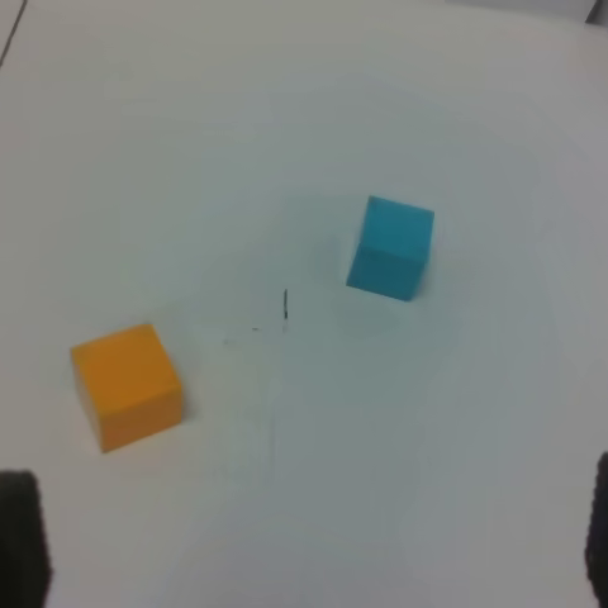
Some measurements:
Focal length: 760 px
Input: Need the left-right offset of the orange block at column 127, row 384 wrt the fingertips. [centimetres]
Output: 7.5 centimetres left
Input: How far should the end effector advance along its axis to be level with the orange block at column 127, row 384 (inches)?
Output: 8.6 inches
